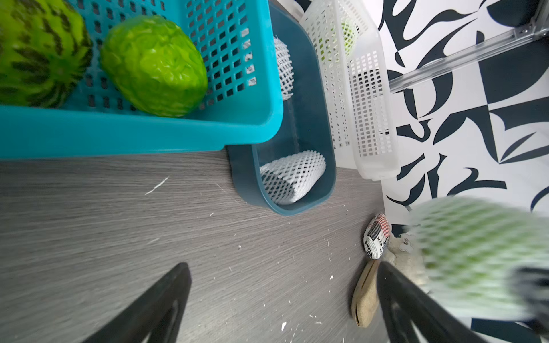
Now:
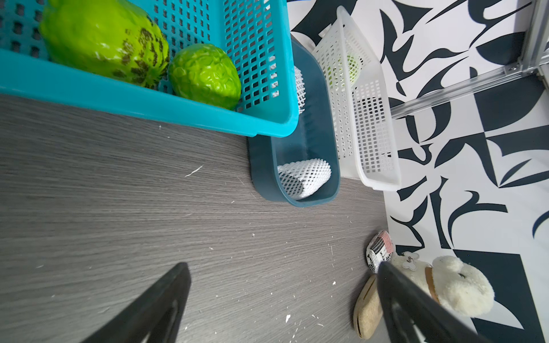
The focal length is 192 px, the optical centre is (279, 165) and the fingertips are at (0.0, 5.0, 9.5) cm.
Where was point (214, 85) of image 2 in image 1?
[165, 77]
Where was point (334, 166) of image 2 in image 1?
[329, 158]
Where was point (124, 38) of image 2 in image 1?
out of view
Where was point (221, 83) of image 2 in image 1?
[175, 73]
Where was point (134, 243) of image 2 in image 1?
[79, 291]
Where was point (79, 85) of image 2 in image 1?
out of view
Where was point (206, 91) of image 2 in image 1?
[154, 86]
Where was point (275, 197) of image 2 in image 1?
[261, 203]
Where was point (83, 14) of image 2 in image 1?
out of view
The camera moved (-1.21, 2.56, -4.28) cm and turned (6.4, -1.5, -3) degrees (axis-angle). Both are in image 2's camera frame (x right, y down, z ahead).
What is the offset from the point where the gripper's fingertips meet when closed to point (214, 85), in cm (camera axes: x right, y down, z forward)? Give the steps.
In image 1: (165, 77)
Lens distortion: small
With the camera's turn undone = (165, 77) rotated by (-6.4, 1.5, 3) degrees = (180, 98)
Disparity in x = 180 - 214 = -34 px
Pixels from centre = 180 - 279 = -99 px
Depth = (focal length * move right - pixels from centre * move ahead) / disparity = (192 * (-1.21) - (-99) * (-4.28)) / (-34) = (-232.32 - 423.72) / (-34) = -656.04 / (-34) = 19.3 cm
Right of the camera ≈ -6.5 cm
Down from the camera ≈ -7.5 cm
From the fingertips = (right, down, depth) - fingertips = (-6.5, -7.5, 19.3) - (0.0, 5.0, 9.5) = (-6.5, -12.5, 9.8) cm
Would closing now pinch that exact spot? no
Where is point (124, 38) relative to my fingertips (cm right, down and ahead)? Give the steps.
In image 1: out of view, so can't triangulate
Depth ≈ 13.3 cm
Right of the camera ≈ -10.8 cm
Down from the camera ≈ -8.3 cm
From the fingertips = (right, down, depth) - fingertips = (-10.8, -8.3, 13.3) - (0.0, 5.0, 9.5) = (-10.8, -13.3, 3.8) cm
Would closing now pinch that exact spot? no
